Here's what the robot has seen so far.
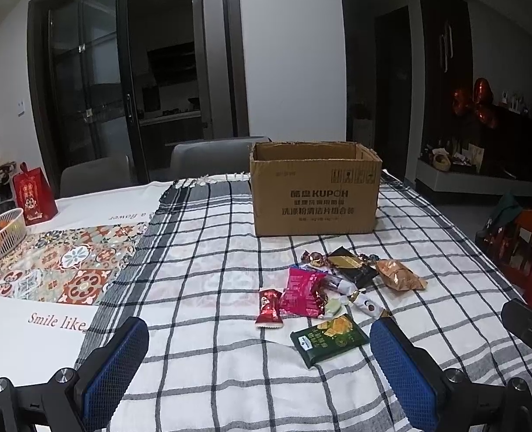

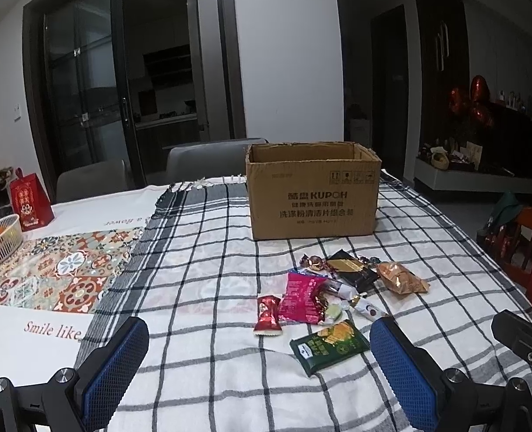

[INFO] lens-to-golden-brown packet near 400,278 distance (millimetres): 328
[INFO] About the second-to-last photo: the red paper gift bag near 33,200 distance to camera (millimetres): 656
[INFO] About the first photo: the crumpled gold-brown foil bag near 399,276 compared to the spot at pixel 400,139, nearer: crumpled gold-brown foil bag near 399,276
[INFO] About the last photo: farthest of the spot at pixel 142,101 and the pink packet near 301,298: spot at pixel 142,101
